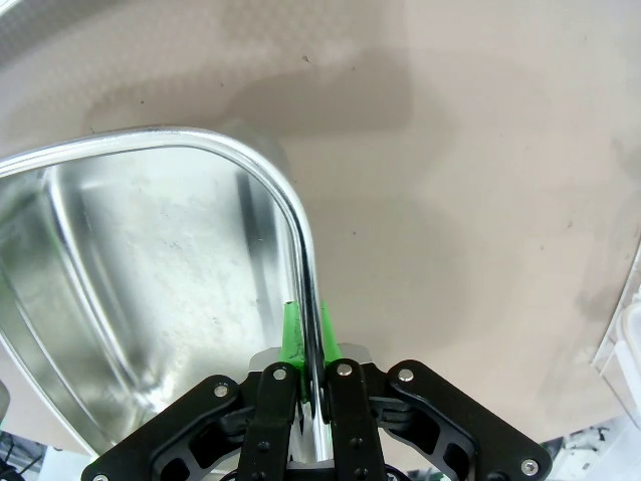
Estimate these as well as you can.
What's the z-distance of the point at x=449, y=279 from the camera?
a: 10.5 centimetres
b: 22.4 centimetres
b
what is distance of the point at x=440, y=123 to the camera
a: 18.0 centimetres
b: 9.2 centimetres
a
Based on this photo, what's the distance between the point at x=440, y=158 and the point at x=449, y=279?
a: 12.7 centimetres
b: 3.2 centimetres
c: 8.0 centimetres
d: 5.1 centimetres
c
